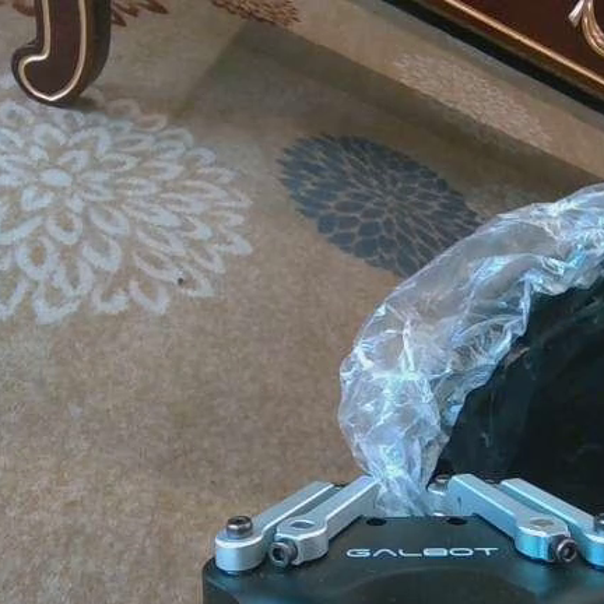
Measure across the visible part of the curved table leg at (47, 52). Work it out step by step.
Real size ≈ 10.8 cm
Opposite edges: (16, 52), (106, 52)
Size in pixels = 106 − 16 = 90 px
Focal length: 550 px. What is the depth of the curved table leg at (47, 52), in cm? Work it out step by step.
Depth = focal length × real size ÷ size in pixels = 550 × 10.8 ÷ 90 = 66.0 cm
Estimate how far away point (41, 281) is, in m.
0.533
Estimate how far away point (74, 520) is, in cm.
41.0
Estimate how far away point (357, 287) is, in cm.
72.7
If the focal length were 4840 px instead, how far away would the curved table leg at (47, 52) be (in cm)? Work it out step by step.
Depth = focal length × real size ÷ size in pixels = 4840 × 10.8 ÷ 90 = 580.8 cm
